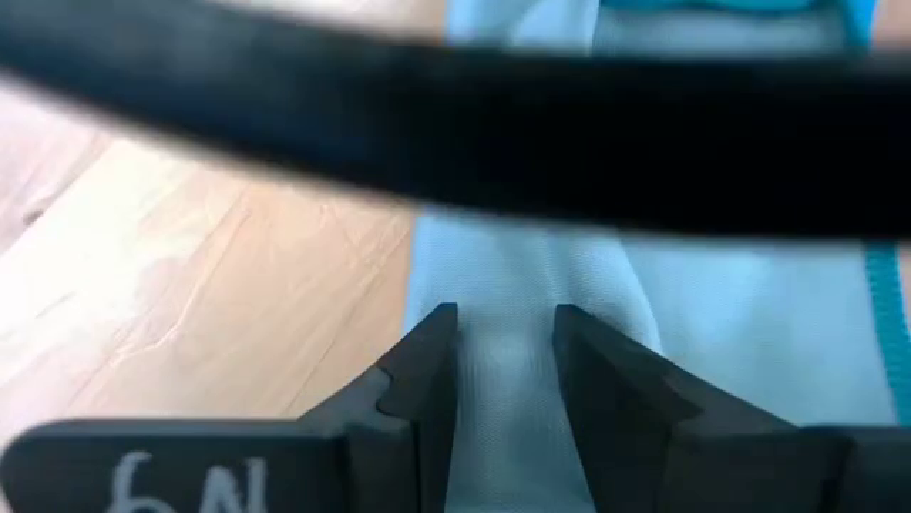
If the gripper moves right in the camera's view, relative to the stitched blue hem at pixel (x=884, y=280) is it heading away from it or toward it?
toward it
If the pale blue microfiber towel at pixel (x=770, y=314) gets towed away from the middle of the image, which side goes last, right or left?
left
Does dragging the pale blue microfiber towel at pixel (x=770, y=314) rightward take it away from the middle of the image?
yes
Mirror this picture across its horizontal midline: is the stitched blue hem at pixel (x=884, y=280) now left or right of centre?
right
